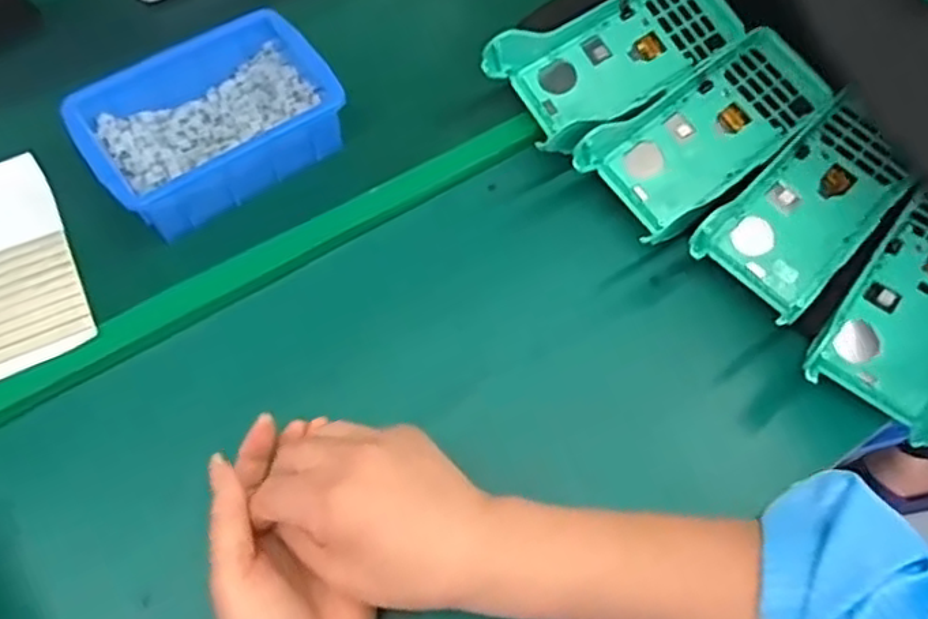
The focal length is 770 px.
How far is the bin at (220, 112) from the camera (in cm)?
49.4
